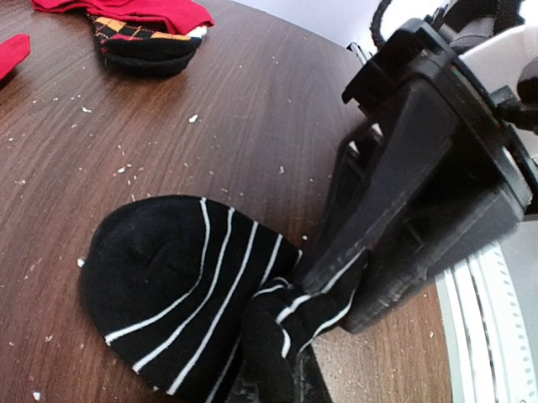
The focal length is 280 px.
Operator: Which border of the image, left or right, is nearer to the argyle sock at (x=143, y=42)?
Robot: Left.
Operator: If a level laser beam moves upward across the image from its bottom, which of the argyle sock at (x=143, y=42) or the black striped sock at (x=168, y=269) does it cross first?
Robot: The black striped sock.
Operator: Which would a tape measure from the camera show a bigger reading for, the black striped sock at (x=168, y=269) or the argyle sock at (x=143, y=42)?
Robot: The argyle sock.
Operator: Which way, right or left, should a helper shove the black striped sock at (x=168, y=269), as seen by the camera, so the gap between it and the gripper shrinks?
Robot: Right.
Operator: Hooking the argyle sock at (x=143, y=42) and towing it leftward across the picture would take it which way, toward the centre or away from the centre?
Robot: Away from the centre.
